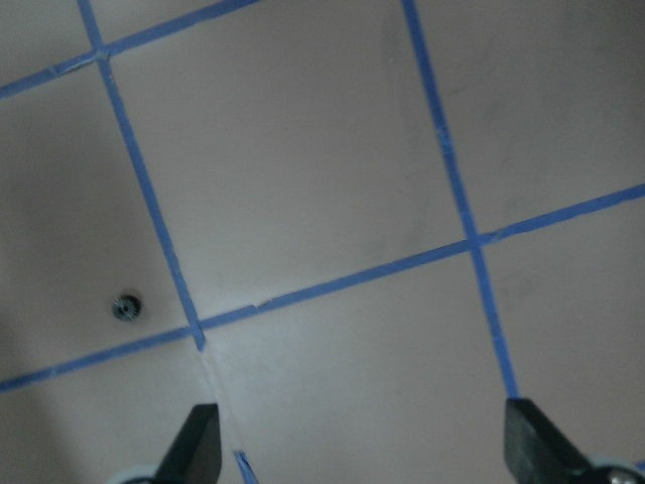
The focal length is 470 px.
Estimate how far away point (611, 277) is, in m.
0.39
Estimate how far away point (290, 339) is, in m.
0.41
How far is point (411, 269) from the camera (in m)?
0.39
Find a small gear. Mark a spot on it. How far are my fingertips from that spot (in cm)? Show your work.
Where the fingertips would meet: at (359, 410), depth ≈ 16.0 cm
Small gear: at (126, 307), depth ≈ 40.4 cm
Forward = object depth − fingertip depth = 40.4 − 16.0 = 24.4 cm
Right of the fingertips ≈ -18.2 cm
Down from the fingertips ≈ -0.2 cm
Total distance = √(forward² + right² + down²) = √(24.4² + (-18.2)² + (-0.2)²) = 30.4 cm
